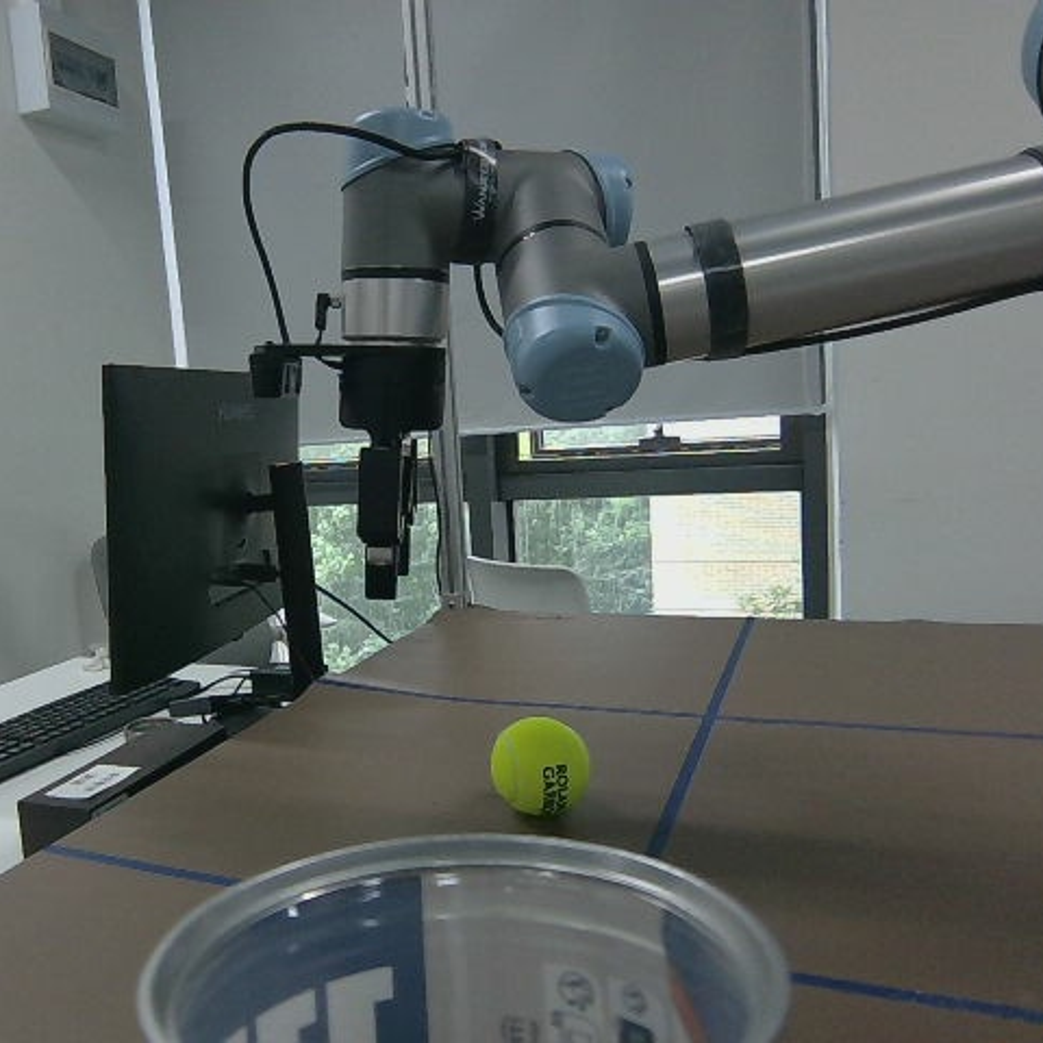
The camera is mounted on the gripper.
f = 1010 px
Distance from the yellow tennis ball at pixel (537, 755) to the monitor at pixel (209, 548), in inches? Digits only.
21.6

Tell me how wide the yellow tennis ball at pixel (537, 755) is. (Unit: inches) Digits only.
2.6

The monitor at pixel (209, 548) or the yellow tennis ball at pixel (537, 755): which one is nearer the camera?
yellow tennis ball

